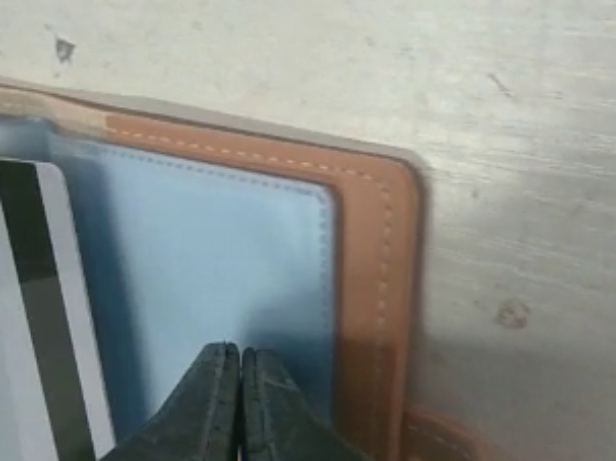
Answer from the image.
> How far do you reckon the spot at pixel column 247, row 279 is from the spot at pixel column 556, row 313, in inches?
1.9 inches
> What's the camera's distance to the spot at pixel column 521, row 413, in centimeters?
13.3 centimeters
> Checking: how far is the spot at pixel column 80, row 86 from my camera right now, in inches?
6.5 inches
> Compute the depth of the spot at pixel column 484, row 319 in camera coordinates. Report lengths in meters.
0.131 meters
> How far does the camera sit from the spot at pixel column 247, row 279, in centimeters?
14.6 centimeters
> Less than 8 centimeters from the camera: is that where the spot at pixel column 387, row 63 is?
no
